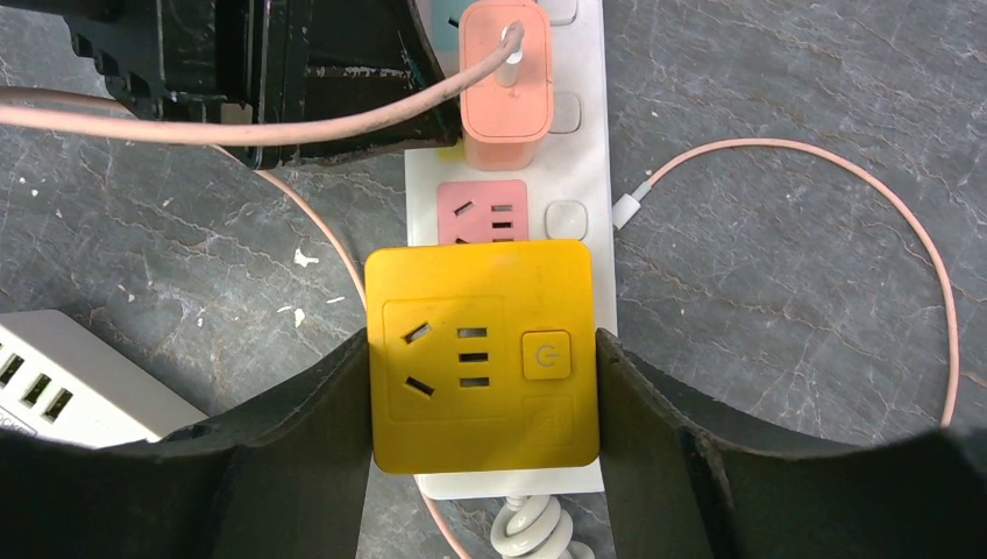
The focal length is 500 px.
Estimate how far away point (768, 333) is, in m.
0.22
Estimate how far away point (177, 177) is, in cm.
21.6
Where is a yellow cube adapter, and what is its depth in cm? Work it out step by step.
Position in the image: (481, 328)
Edges: (476, 244), (487, 469)
Apparent size = sqrt((487 - 476)**2 + (469 - 244)**2) = 225 px
Actual size ~ 5.7 cm
Depth = focal length * actual size / apparent size = 500 * 5.7 / 225 = 12.7 cm
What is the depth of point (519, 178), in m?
0.21
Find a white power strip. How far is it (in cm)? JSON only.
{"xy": [80, 398], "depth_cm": 18.4}
